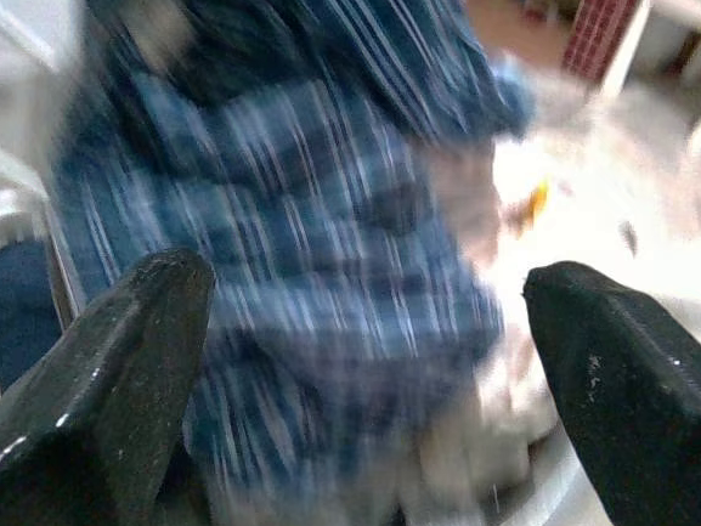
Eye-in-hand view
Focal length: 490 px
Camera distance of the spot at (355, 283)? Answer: 7.6 in
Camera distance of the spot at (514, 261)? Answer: 11.6 in
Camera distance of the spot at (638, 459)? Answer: 2.6 in
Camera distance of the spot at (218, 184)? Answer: 6.4 in
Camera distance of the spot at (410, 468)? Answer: 10.1 in
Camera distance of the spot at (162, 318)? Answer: 3.0 in
